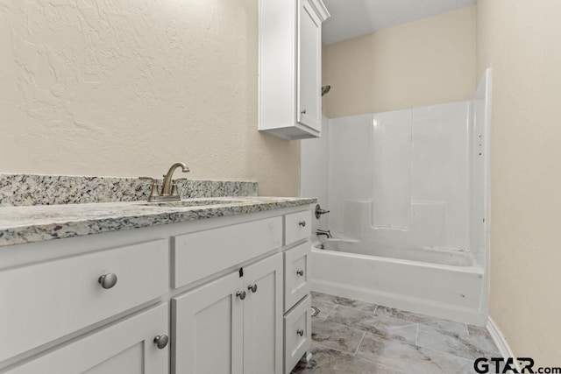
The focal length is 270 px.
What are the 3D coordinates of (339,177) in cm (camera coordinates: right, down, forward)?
(70, -11, 323)

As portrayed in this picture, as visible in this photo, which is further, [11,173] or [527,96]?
[527,96]

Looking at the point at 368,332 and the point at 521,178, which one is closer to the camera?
the point at 521,178

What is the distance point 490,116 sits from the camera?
1.86 metres

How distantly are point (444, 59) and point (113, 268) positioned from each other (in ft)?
10.8

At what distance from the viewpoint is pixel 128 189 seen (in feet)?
3.43

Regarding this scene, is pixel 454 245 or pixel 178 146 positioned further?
pixel 454 245

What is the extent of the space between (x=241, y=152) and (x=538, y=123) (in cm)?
143

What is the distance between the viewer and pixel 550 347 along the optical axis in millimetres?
1039

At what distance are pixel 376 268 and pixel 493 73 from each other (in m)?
1.61

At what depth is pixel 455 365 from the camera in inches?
57.2

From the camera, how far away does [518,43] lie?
54.2 inches

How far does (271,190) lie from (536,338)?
5.08 ft

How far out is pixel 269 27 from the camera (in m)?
1.76

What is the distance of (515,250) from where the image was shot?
1412 millimetres

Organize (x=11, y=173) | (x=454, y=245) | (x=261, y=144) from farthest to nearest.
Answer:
(x=454, y=245), (x=261, y=144), (x=11, y=173)

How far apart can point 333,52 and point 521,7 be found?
2179mm

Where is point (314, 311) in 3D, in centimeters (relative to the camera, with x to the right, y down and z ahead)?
(26, 95, 207)

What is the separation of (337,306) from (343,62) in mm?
2679

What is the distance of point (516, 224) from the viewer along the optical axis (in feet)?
4.59

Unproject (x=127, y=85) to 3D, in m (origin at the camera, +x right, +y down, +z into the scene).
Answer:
(-0.59, -0.40, 1.06)

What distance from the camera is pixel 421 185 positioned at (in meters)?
2.79

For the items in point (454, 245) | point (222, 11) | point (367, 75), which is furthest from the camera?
point (367, 75)
